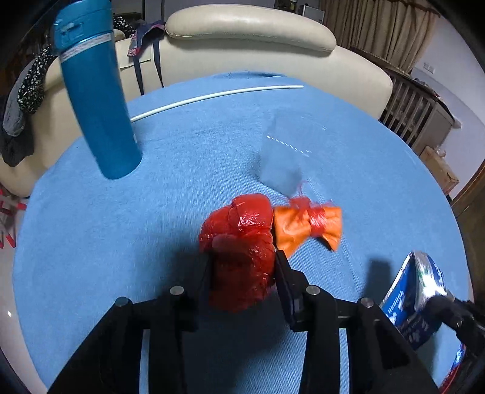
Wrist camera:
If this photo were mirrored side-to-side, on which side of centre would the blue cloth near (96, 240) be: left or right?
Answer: right
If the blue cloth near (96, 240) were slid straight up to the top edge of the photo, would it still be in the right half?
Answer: no
